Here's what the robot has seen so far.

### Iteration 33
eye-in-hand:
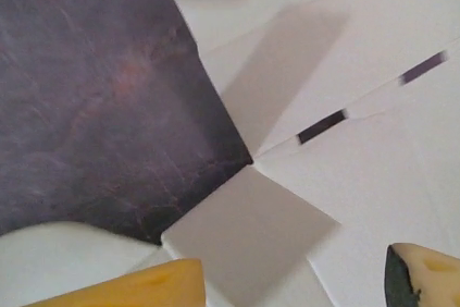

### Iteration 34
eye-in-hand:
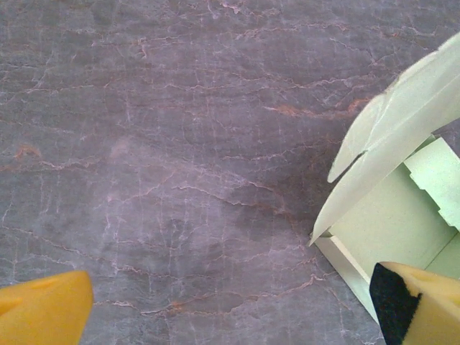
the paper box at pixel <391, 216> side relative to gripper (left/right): Right
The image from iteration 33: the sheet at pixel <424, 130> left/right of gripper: Right
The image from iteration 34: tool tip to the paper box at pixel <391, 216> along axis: 16.8 centimeters
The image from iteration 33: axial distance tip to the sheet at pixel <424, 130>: 7.8 centimeters
